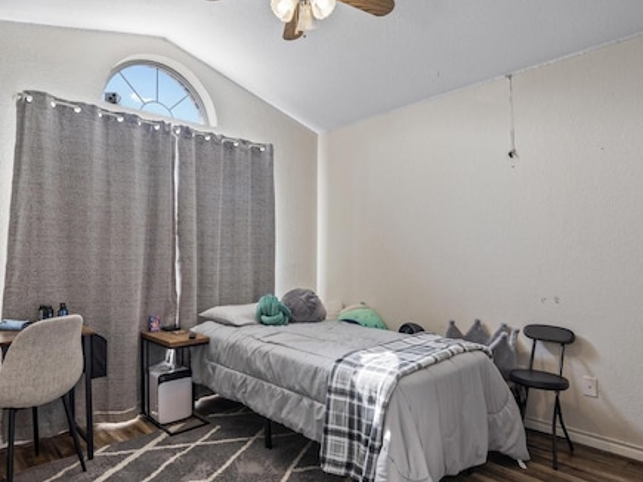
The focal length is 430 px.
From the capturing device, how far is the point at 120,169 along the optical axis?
122 inches

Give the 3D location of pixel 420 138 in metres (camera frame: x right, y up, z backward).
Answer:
(0.82, 0.87, -3.73)

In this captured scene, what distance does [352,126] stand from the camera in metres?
4.29

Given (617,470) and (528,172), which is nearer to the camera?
(617,470)

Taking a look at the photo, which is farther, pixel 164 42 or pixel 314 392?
pixel 164 42

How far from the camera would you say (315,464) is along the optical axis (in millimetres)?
2509

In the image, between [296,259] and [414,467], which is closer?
[414,467]

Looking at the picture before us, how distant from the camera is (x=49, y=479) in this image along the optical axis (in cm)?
226

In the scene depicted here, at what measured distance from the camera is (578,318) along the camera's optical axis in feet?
9.52

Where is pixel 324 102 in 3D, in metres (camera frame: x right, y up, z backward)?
(0.01, 1.26, -3.99)

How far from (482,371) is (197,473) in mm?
1706

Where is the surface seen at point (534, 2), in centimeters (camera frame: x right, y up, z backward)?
(120, 135, -255)

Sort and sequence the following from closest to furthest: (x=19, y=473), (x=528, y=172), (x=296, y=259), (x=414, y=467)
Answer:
1. (x=414, y=467)
2. (x=19, y=473)
3. (x=528, y=172)
4. (x=296, y=259)

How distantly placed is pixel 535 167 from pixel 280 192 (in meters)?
2.21

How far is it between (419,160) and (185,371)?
2.52 m

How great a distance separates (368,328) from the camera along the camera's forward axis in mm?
3286

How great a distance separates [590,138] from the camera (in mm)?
2877

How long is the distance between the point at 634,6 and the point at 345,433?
2781 millimetres

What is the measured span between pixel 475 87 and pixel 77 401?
12.1ft

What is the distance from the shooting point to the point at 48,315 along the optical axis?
268 cm

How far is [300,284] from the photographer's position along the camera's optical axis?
440 cm

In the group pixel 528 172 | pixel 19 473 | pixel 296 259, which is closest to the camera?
pixel 19 473

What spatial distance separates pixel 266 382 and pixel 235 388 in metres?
0.32
